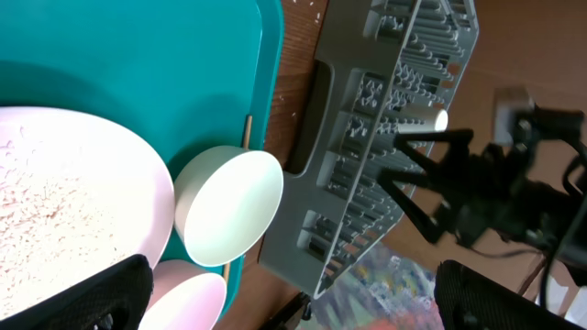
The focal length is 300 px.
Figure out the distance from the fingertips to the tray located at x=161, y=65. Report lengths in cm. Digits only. 19
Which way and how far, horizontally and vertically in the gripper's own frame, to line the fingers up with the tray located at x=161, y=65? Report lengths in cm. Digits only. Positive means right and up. [-10, 4]
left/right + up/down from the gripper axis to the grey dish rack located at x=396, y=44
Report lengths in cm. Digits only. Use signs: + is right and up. [11, 5]
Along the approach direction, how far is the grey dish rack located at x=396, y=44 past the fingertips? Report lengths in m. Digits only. 0.27
